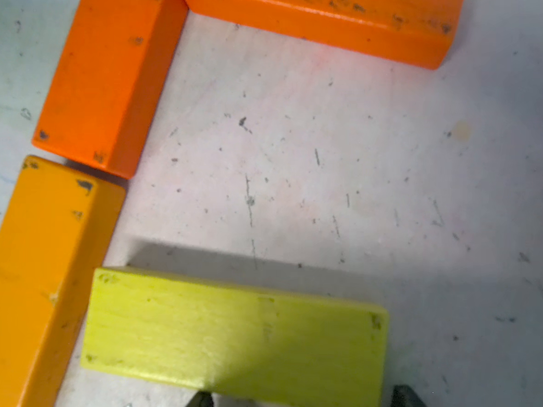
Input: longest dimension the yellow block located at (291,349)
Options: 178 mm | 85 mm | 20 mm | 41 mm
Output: 85 mm
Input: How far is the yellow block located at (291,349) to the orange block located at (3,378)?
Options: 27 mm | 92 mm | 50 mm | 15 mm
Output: 92 mm
